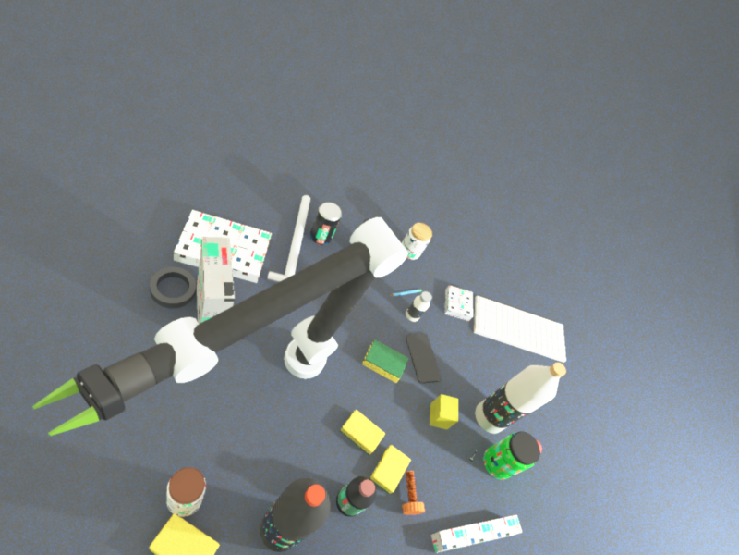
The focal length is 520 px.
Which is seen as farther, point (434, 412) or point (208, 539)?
point (434, 412)

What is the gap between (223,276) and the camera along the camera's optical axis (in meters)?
1.117

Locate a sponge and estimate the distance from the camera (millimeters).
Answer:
[385,361], 1341 millimeters

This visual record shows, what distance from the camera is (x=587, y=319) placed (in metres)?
1.712

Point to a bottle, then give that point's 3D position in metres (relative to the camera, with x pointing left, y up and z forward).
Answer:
[295,514], at (0.123, -0.392, 0.860)

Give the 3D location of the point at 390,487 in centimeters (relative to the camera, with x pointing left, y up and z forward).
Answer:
(-4.7, -47.1, 117.1)

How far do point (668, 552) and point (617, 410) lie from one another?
1.232ft

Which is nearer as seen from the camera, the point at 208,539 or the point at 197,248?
the point at 208,539

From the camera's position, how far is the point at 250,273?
1358 mm

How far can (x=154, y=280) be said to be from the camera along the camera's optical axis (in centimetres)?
127.1

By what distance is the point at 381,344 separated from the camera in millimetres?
1366

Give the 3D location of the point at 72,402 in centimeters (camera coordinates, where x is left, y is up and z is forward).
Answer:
(62.0, -26.1, 108.5)

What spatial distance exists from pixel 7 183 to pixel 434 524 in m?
1.339

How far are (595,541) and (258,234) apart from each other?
1.167 m

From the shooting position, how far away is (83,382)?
2.634 ft

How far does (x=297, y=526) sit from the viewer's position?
86.6 cm

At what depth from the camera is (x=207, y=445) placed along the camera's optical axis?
3.682 feet

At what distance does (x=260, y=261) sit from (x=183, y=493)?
2.035ft

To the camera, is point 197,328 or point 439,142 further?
point 439,142
